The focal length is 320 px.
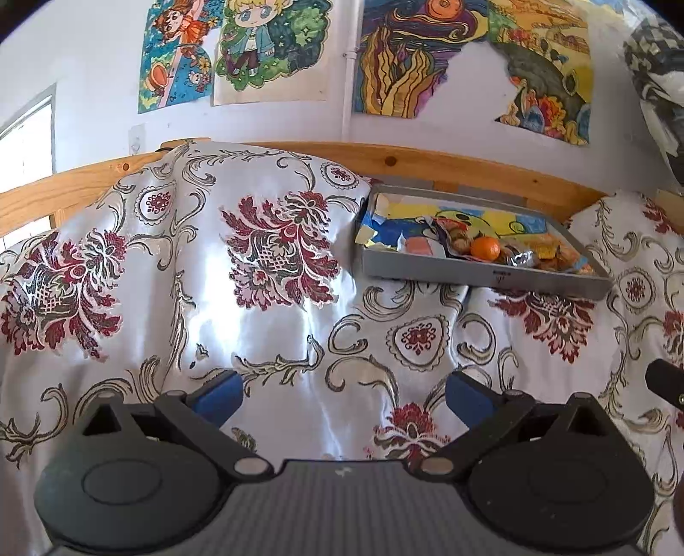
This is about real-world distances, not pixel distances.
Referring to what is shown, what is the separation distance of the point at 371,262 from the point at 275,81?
18.87 inches

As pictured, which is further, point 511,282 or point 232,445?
point 511,282

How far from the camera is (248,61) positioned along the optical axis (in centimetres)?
51.8

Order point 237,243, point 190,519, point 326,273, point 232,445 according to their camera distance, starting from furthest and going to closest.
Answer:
point 326,273 → point 237,243 → point 232,445 → point 190,519

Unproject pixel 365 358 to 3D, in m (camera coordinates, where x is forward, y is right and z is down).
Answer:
(0.292, 0.019, 0.057)

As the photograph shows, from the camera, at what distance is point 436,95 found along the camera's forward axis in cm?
51.6

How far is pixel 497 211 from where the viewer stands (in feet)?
1.763

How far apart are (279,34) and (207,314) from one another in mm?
613

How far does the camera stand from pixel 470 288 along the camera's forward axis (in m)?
0.366

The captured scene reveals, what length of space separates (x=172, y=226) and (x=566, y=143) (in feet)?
2.442

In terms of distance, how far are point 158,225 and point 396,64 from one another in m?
0.523

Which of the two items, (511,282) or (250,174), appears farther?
(250,174)

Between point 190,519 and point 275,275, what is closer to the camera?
point 190,519

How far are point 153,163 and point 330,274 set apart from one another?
341 millimetres

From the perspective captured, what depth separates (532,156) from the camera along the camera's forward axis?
1.756 ft

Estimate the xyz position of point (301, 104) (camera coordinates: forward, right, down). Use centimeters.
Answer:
(55.8, -9.0, -39.5)

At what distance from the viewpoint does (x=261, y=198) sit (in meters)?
0.386

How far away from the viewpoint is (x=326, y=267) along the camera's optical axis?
36.5 centimetres

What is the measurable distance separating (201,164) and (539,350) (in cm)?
48.7

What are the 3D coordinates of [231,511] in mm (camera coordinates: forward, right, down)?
(45, -20, 38)

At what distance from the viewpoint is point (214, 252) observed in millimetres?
298

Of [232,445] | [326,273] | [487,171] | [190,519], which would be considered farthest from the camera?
[487,171]

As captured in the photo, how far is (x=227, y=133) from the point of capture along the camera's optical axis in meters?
0.602
